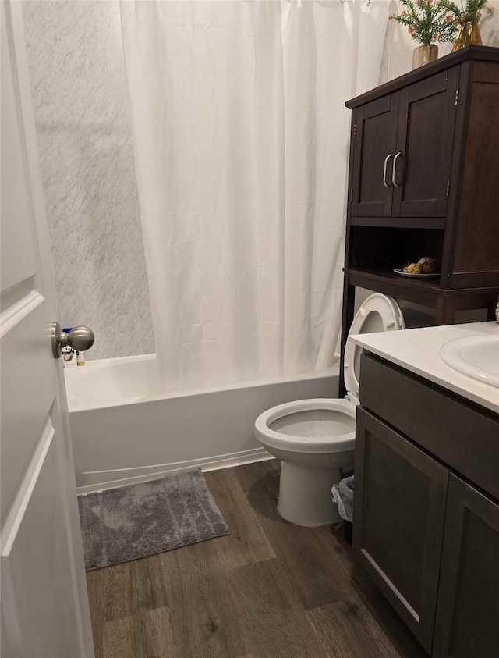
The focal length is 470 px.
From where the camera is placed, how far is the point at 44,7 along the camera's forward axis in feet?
7.27

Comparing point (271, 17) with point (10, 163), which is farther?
point (271, 17)

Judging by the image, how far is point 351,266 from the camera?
2.04 metres

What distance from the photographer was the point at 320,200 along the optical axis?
88.0 inches

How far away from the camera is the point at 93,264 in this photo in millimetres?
2553

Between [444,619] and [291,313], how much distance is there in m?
1.45

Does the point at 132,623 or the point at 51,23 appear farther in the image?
the point at 51,23

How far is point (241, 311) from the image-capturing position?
7.35 feet

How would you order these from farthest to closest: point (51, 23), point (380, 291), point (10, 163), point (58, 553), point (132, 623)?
point (51, 23)
point (380, 291)
point (132, 623)
point (58, 553)
point (10, 163)

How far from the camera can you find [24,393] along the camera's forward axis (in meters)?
0.66

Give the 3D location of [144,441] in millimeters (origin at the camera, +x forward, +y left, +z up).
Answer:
(2148, 480, -514)

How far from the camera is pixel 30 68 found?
226 centimetres

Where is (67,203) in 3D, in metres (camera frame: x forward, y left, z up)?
(2.45, 0.95, 0.66)

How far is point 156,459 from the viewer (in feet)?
7.16

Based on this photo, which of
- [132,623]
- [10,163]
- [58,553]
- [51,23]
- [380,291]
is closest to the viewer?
[10,163]

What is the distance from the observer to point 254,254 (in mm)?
2191

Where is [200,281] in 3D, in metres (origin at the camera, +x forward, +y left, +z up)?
(2.15, 0.22, 0.22)

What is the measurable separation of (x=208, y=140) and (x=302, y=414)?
125cm

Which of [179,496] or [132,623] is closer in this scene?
[132,623]

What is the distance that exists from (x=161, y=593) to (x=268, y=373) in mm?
1107

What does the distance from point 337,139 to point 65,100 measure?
1.37m

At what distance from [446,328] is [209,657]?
1198 mm

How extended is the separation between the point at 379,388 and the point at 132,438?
1256mm
